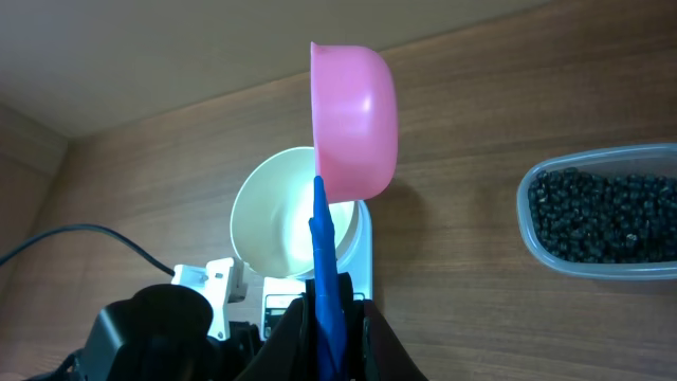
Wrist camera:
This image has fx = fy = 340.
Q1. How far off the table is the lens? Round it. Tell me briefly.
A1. The camera is at 43cm.

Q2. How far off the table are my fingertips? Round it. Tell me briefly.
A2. The drop is 34cm.

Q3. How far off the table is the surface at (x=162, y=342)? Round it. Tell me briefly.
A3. Its height is 25cm.

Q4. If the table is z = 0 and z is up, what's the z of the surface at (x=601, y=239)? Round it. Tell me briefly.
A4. Its height is 6cm.

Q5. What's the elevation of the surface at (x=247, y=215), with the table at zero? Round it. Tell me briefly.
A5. It's 9cm up.

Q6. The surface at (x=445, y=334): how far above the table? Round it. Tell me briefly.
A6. Its height is 0cm.

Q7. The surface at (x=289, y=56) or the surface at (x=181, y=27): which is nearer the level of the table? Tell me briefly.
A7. It's the surface at (x=289, y=56).

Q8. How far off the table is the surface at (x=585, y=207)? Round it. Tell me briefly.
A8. Its height is 6cm.

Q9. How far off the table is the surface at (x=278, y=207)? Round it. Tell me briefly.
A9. Its height is 5cm.

